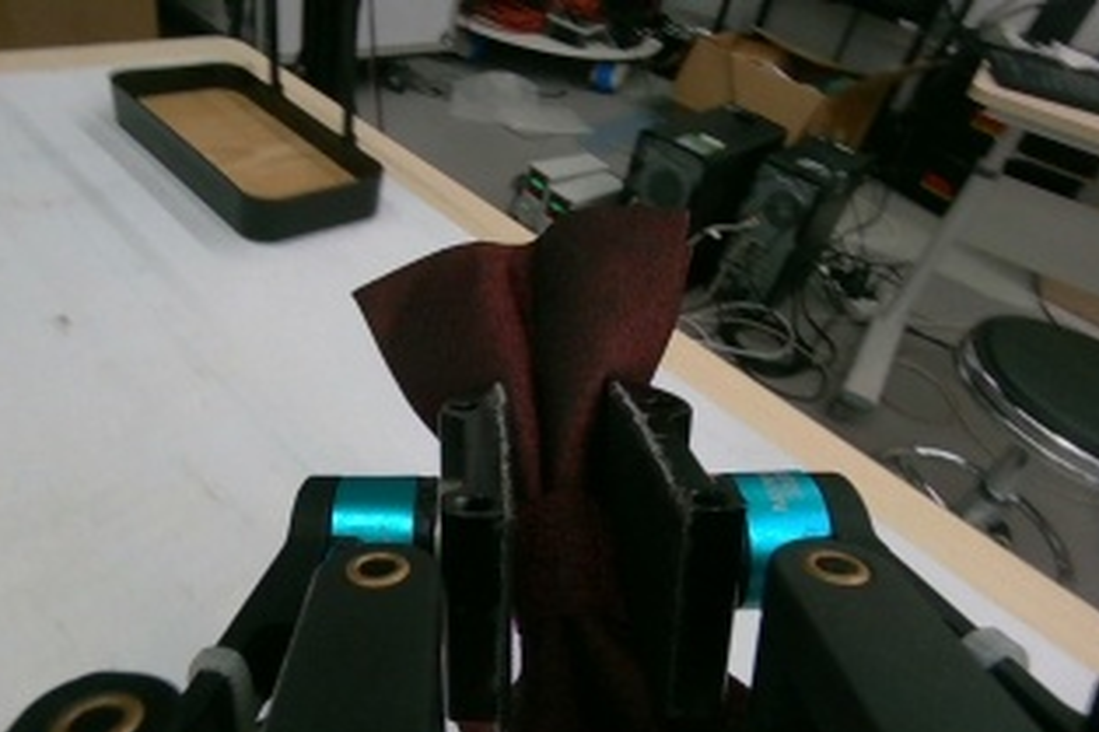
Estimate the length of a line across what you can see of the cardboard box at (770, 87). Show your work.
Physical size ≈ 64.9 cm
Endpoints: (681, 69), (880, 110)
Apparent size = sqrt((880 - 681)^2 + (110 - 69)^2) = 203 px
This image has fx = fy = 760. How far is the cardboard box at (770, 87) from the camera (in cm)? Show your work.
Depth = focal length * physical size / apparent size = 760 * 64.9 / 203 = 243.0 cm
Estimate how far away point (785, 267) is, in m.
1.692
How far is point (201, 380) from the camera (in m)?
0.351
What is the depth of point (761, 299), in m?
1.737
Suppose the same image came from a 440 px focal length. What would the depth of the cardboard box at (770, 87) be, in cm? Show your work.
Depth = focal length * physical size / apparent size = 440 * 64.9 / 203 = 140.7 cm
